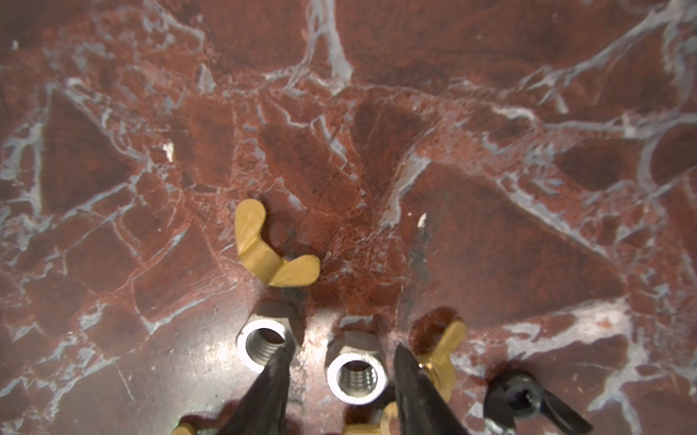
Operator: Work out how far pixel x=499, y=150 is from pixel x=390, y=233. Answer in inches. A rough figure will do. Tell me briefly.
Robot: About 2 inches apart.
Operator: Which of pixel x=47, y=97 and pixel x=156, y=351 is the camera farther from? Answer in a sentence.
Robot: Pixel x=156, y=351 is further away.
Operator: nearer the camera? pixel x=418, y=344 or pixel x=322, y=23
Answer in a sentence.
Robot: That's pixel x=322, y=23.
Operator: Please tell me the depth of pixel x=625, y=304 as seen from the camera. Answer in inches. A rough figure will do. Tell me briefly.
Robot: Maybe 4 inches.
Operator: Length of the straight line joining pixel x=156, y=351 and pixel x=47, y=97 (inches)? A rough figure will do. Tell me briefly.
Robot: Best guess: 4 inches.
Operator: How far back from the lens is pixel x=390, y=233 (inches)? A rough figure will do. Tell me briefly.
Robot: 4 inches.
